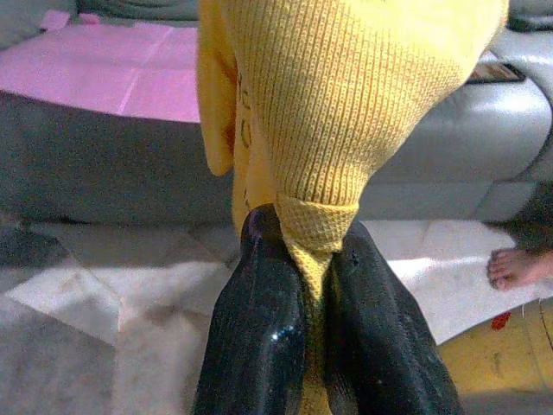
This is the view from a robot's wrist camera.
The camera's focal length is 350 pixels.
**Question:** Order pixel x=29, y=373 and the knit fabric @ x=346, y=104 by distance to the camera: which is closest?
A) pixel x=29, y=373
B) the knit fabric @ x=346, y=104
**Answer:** B)

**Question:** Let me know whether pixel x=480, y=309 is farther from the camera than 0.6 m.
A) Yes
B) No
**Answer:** A)

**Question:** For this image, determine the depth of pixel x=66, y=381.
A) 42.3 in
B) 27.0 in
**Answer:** B)

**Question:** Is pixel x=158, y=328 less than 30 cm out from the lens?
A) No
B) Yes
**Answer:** A)

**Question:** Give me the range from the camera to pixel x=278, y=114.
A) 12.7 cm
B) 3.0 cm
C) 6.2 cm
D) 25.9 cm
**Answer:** C)

